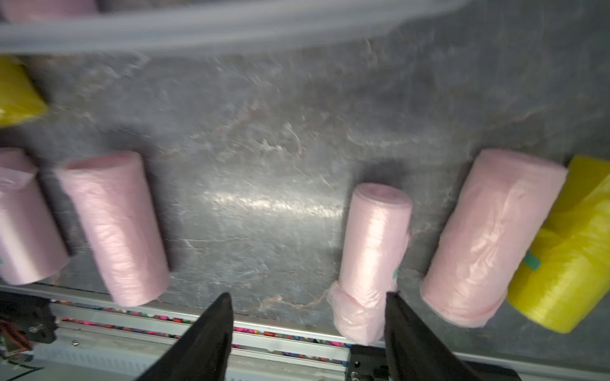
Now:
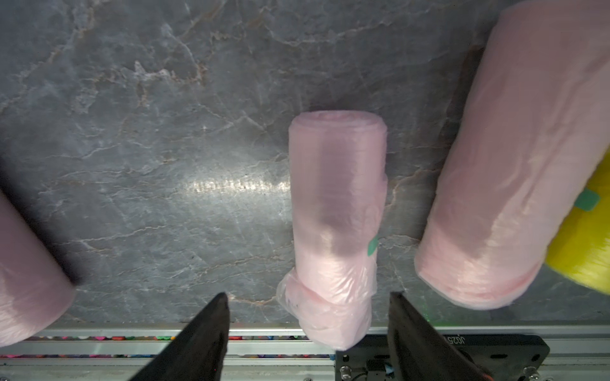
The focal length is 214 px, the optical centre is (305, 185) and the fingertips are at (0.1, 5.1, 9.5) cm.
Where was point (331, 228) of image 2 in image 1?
[370, 258]
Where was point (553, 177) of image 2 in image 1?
[505, 247]
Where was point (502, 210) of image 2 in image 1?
[476, 261]
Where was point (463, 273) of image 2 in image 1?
[452, 299]
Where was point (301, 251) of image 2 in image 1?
[349, 269]
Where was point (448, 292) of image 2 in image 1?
[442, 312]
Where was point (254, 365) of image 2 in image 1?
[280, 361]
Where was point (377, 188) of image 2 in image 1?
[403, 238]
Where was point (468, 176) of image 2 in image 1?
[458, 238]
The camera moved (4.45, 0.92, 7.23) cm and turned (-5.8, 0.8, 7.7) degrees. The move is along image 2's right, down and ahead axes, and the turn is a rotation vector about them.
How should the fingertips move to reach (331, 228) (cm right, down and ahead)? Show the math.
Match in image 1: (370, 258)
Lens distortion: small
Corrected for the turn = (370, 258) rotated by (5.8, -0.8, -7.7) degrees = (373, 226)
Parallax in x = 373 - 331 = 42 px
Pixels from centre = 373 - 305 = 68 px
Depth = (focal length * move right - pixels from centre * move ahead) / parallax = (214 * 4.45 - 68 * 7.23) / 42 = (952.3 - 491.64) / 42 = 460.66 / 42 = 11.0 cm
Right of the camera = (x - centre x) * depth / focal length = (331 - 305) * 11.0 / 214 = 1.3 cm
Down from the camera = (y - centre y) * depth / focal length = (228 - 185) * 11.0 / 214 = 2.2 cm
From the fingertips = (right, down, depth) - fingertips = (1.3, 2.2, 11.0) - (0.1, 5.1, 9.5) = (1.2, -2.9, 1.5) cm
Between the fingers? no
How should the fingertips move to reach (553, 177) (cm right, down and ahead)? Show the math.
Match in image 1: (505, 247)
Lens distortion: small
Corrected for the turn = (505, 247) rotated by (5.8, -0.8, -7.7) degrees = (501, 197)
Parallax in x = 501 - 553 = -52 px
Pixels from centre = 501 - 305 = 196 px
Depth = (focal length * move right - pixels from centre * move ahead) / parallax = (214 * 4.45 - 196 * 7.23) / (-52) = (952.3 - 1417.08) / (-52) = -464.78 / (-52) = 8.9 cm
Right of the camera = (x - centre x) * depth / focal length = (553 - 305) * 8.9 / 214 = 10.3 cm
Down from the camera = (y - centre y) * depth / focal length = (177 - 185) * 8.9 / 214 = -0.3 cm
From the fingertips = (right, down, depth) - fingertips = (10.3, -0.3, 8.9) - (0.1, 5.1, 9.5) = (10.2, -5.4, -0.6) cm
Between the fingers? no
